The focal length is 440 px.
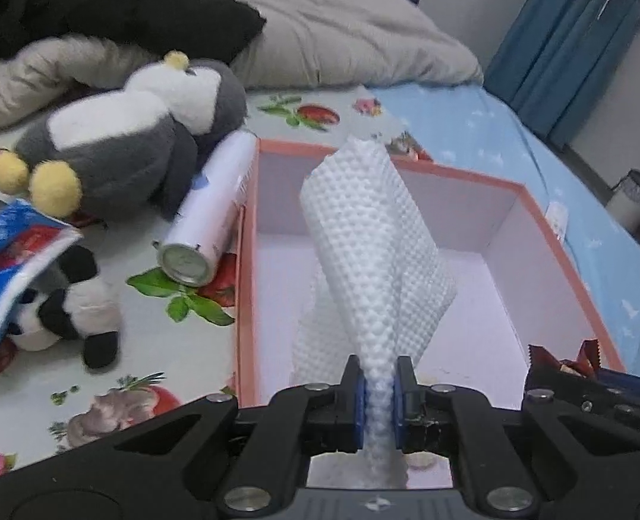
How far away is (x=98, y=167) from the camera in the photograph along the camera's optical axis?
14.04 inches

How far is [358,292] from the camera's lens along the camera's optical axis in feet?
0.462

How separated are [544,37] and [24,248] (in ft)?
8.321

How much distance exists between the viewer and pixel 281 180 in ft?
1.433

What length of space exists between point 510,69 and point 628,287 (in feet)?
6.787

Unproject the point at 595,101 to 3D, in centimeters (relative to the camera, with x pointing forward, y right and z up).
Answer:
(196.4, 146.2, 87.5)

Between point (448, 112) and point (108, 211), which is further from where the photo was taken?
point (448, 112)

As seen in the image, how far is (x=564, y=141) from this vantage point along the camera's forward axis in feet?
7.021

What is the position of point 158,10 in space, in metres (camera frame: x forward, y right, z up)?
(0.498, -0.225, 0.327)

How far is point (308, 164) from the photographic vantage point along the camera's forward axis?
0.428 metres

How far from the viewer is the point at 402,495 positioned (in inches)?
2.38

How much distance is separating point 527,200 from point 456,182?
8.9cm

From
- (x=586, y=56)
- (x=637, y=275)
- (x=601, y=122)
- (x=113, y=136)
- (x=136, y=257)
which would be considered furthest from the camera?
(x=601, y=122)

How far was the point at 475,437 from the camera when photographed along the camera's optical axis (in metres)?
0.076

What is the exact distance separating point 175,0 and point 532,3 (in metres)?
2.215

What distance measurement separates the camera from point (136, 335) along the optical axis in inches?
14.76

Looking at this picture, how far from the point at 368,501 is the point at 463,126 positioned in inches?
32.84

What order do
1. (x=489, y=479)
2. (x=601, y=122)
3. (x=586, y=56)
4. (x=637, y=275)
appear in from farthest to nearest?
(x=601, y=122) → (x=586, y=56) → (x=637, y=275) → (x=489, y=479)

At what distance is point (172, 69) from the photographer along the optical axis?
0.467m

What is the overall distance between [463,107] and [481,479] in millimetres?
920

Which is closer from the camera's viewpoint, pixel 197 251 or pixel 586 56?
pixel 197 251

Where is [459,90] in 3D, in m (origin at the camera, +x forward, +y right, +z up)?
(0.930, 0.310, 0.392)

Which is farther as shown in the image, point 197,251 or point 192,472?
point 197,251
